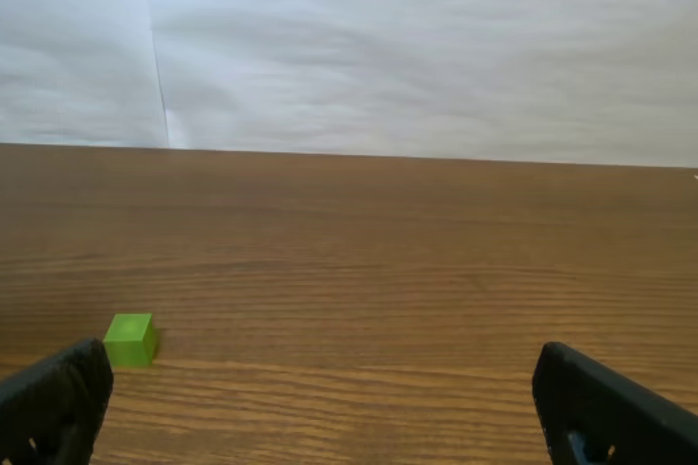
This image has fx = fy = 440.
1. left or right to line up w/ the green cube seen at 131,337?
Going by the photo, left.
2. Forward distance along the approach axis, fingertips to the green cube seen at 131,337? Measure in mm.
Around 153mm to go.
